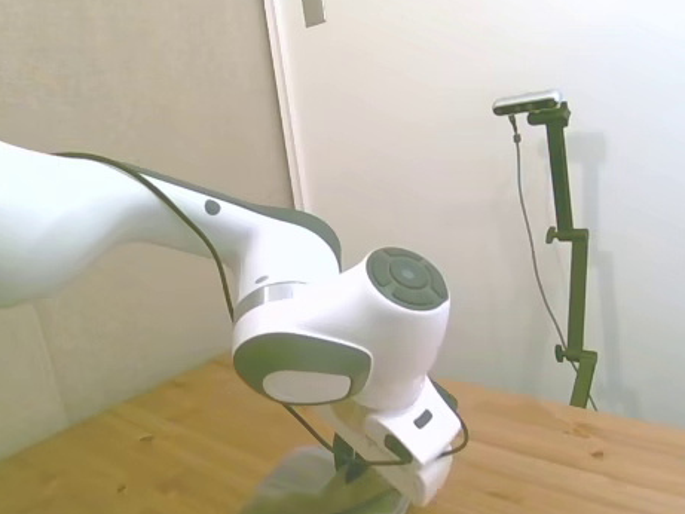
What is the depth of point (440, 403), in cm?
55.0
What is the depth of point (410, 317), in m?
0.442
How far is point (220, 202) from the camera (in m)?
0.501
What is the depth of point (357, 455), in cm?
63.8
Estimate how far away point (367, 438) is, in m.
0.591
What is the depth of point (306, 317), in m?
0.446
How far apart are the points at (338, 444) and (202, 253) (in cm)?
28.0
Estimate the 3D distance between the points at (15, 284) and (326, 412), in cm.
35.5
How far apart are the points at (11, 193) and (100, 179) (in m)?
0.074
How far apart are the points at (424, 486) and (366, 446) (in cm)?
7.7
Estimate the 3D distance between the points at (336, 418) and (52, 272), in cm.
34.0
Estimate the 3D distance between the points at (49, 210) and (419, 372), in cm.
30.5
